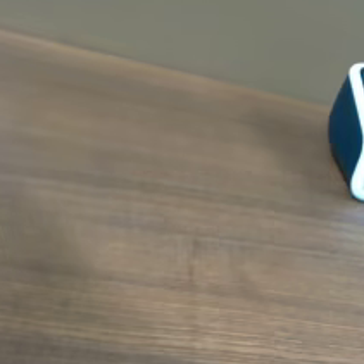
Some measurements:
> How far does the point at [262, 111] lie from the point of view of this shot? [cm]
Around 60.0 centimetres.
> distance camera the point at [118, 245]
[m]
That's 0.371 metres.
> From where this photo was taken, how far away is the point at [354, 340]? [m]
0.355 metres from the camera.
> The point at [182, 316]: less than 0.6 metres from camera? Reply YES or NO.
YES
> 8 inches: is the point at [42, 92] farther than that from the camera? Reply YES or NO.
YES
